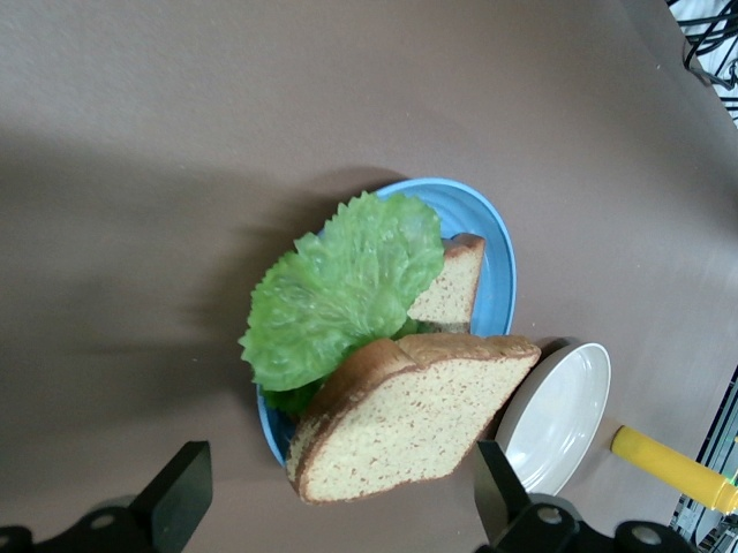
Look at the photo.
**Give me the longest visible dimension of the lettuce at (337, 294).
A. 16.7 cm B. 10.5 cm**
B

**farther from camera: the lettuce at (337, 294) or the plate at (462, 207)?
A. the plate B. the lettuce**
A

